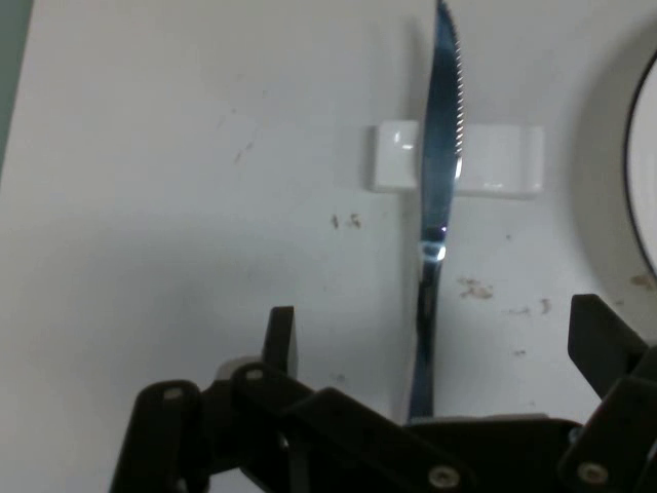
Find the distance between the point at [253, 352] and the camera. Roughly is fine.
Approximately 12 inches.

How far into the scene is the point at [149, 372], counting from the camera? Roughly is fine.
The depth is 12 inches.

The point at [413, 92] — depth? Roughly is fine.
It's roughly 12 inches from the lens.

